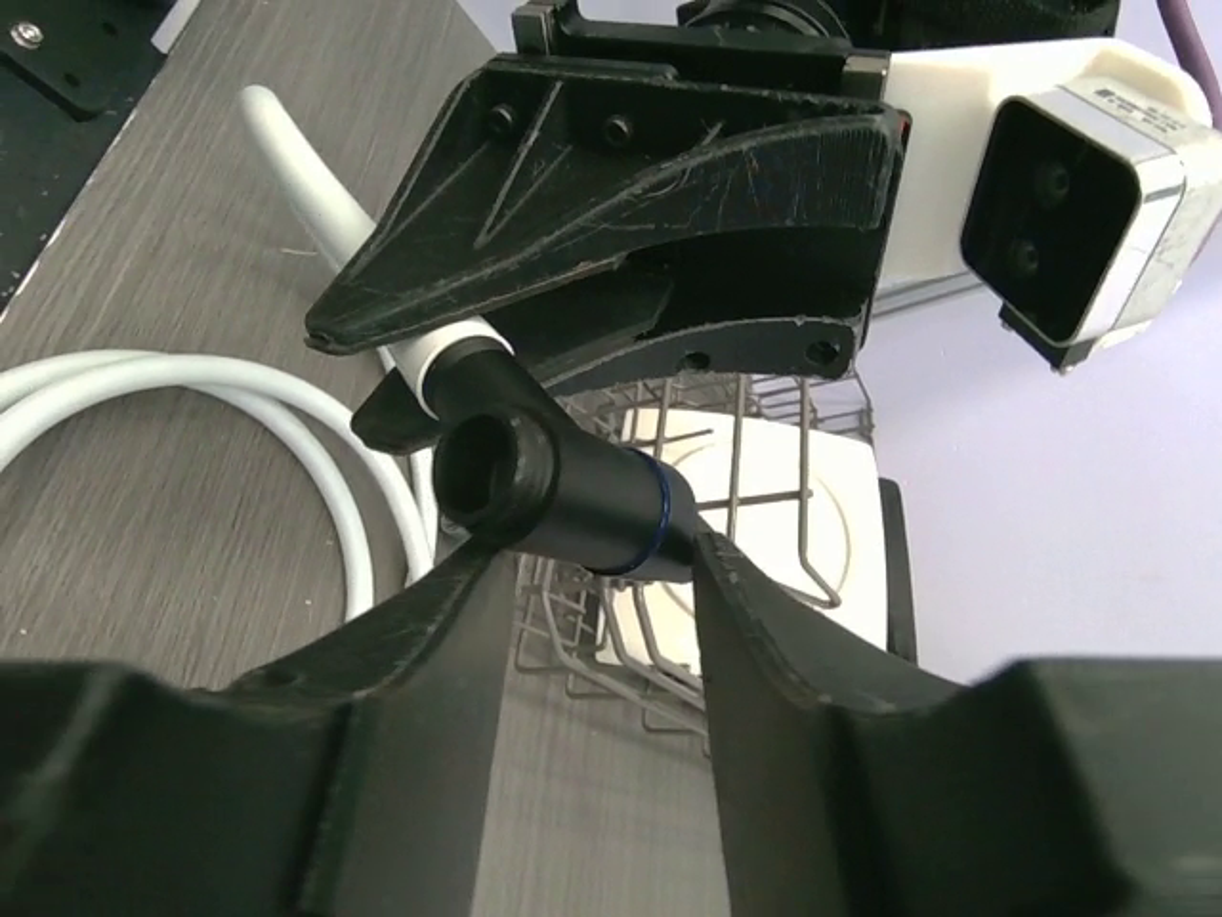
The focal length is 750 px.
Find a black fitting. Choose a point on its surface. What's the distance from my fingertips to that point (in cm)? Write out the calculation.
Where the fingertips would meet: pixel (599, 548), depth ≈ 14.9 cm
Black fitting: pixel (524, 478), depth ≈ 11.0 cm
Ahead = object depth − fingertip depth = 11.0 − 14.9 = -3.9 cm
Right of the fingertips ≈ -1.0 cm
Down from the fingertips ≈ -1.5 cm
Total distance = √(ahead² + right² + down²) = √((-3.9)² + (-1.0)² + (-1.5)²) = 4.3 cm
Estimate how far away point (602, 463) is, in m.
0.127
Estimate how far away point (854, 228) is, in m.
0.172
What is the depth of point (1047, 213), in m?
0.155
